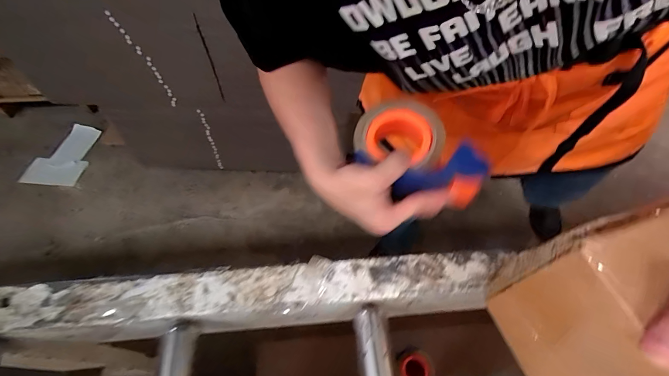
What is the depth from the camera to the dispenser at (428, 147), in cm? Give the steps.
Opposite edges: (364, 113), (469, 204)
Real size across the line of sight ≈ 16.1 cm
Size in pixels = √((469 - 364)² + (204 - 113)²) = 139 px
Focal length ≈ 330 px
Depth = focal length · real size / size in pixels = 330 · 16.1 / 139 = 38.2 cm
